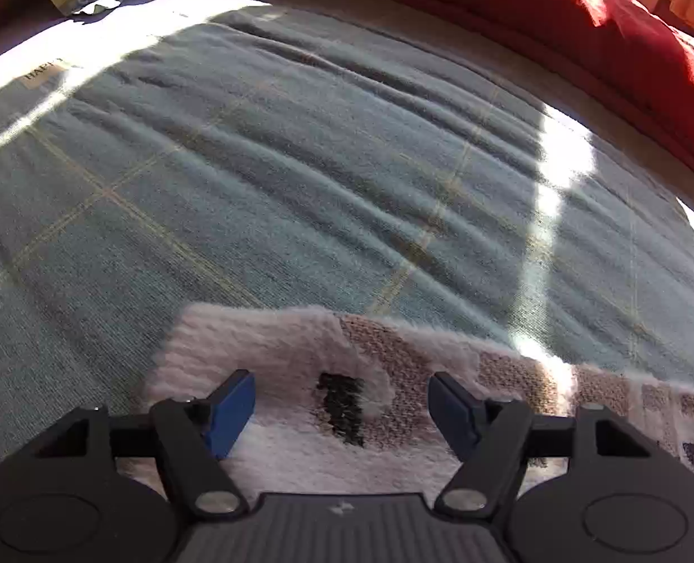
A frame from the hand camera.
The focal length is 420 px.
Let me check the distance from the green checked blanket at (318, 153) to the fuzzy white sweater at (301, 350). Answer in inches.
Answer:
5.7 in.
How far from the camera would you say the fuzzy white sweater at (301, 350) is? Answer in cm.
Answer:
17.2 cm.
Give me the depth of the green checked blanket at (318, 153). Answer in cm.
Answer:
26.3 cm.
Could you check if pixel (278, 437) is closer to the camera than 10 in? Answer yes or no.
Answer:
Yes.
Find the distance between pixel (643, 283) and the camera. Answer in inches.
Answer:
10.3 in.
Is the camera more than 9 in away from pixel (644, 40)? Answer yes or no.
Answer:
Yes.
